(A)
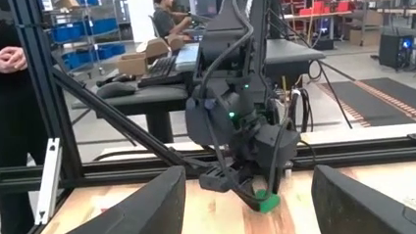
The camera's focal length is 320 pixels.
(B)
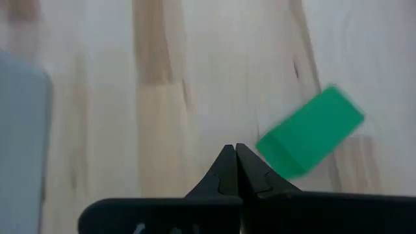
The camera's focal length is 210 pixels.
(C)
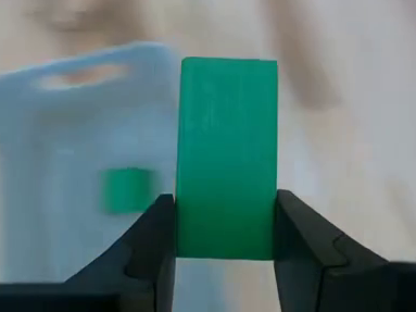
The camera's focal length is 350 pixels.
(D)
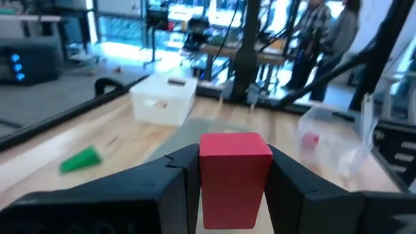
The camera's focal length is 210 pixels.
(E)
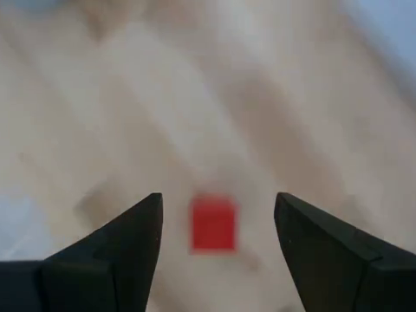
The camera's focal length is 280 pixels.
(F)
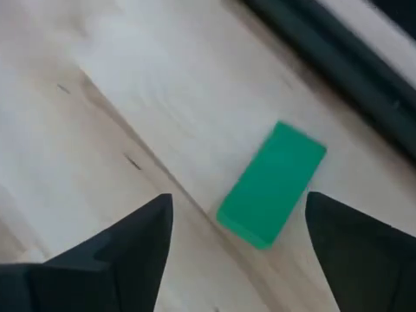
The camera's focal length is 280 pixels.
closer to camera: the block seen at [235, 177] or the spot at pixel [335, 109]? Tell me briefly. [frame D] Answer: That would be the block seen at [235, 177].
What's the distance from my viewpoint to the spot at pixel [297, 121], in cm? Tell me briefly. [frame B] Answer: Depth: 12.8 centimetres.
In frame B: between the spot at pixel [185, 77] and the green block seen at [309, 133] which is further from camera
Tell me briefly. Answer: The spot at pixel [185, 77] is the more distant one.
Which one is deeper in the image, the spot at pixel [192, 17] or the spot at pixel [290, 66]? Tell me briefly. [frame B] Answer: The farther one is the spot at pixel [192, 17].
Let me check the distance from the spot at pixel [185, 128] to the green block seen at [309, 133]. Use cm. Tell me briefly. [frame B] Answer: roughly 8.0 centimetres
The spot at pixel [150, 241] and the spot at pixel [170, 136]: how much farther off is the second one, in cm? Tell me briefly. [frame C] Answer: Something like 19.2 centimetres.
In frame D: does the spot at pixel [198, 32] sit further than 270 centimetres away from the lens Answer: Yes.
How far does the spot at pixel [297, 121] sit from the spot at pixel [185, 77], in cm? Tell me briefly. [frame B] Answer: Around 8.4 centimetres, point to point.
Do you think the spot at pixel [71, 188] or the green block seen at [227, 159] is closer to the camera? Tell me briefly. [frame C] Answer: Going with the green block seen at [227, 159].
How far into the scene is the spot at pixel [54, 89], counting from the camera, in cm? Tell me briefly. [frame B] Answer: 17.7 centimetres from the camera.
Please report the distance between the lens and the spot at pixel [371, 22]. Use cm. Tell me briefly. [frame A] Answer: Looks like 472.3 centimetres.
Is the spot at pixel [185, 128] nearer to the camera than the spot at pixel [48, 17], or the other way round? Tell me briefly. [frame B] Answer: The spot at pixel [185, 128] is closest.
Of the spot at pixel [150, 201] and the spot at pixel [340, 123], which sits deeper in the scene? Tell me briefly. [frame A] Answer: The spot at pixel [340, 123] sits farther back.
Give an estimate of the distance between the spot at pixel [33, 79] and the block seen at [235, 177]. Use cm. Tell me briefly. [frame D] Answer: Roughly 373.0 centimetres.
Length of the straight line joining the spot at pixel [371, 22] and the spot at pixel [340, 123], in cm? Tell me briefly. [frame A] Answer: Best guess: 264.2 centimetres.
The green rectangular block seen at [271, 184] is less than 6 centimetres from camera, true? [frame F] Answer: No.
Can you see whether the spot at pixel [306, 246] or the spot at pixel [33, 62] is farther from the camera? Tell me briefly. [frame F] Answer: Probably the spot at pixel [33, 62].
